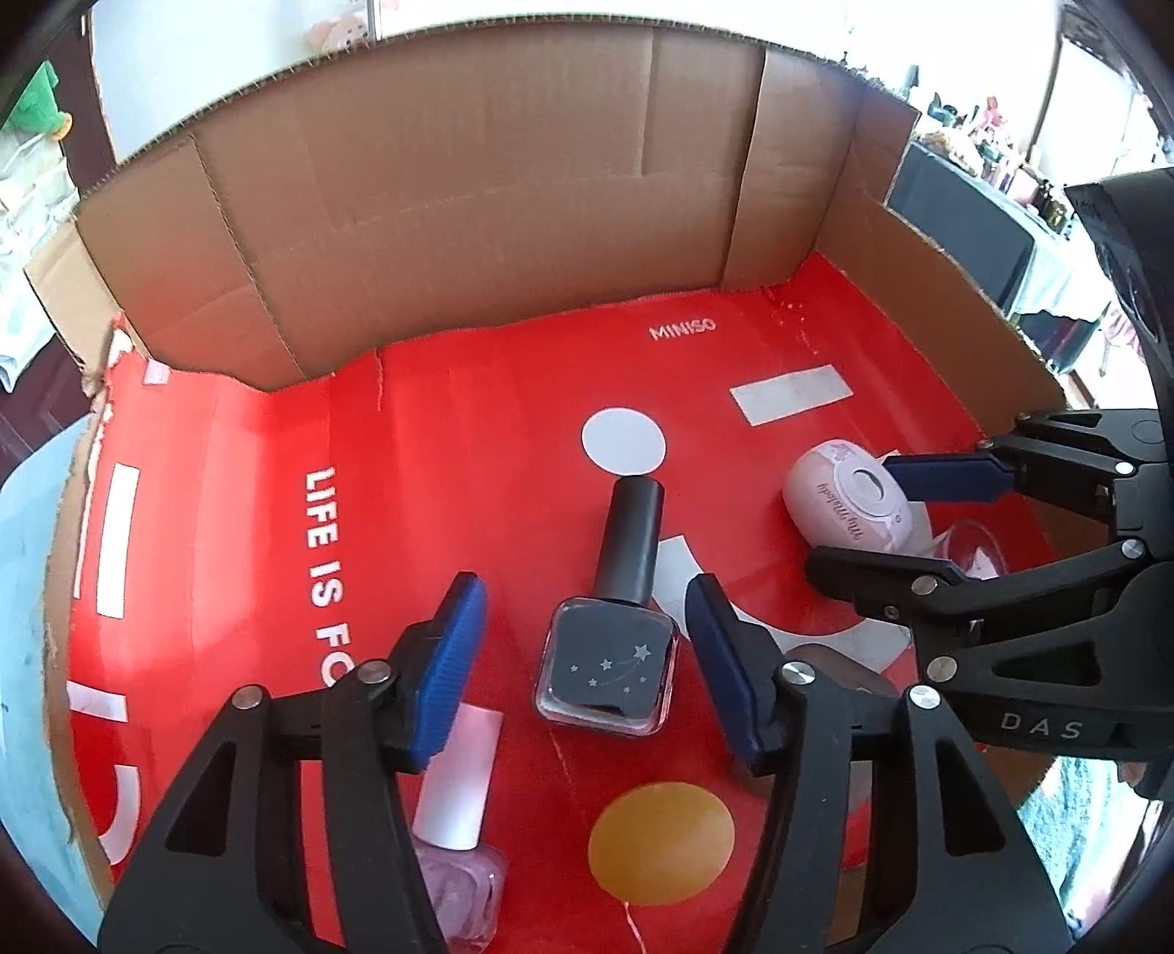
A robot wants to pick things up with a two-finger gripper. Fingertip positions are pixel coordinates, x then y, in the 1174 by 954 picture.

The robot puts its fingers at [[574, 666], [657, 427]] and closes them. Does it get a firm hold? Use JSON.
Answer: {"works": false, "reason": "finger_hits_object"}

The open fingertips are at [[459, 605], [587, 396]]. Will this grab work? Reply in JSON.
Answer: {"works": false, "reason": "misses"}

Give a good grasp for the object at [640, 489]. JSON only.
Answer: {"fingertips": [[528, 586], [705, 618]]}

